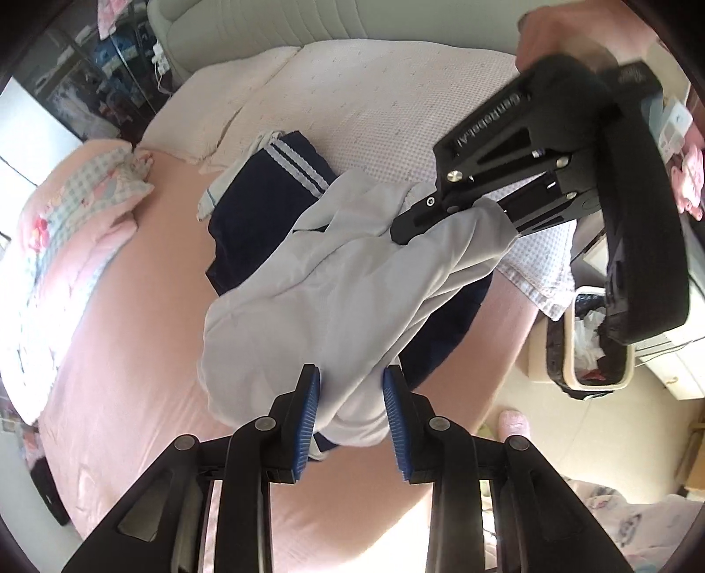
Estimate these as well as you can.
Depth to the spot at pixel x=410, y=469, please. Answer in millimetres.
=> 64 millimetres
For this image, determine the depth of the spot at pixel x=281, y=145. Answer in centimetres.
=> 31.0 centimetres
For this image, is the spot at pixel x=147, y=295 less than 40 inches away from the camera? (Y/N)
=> Y
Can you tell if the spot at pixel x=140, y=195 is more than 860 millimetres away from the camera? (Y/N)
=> N
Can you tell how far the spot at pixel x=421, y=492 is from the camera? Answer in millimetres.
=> 229 millimetres
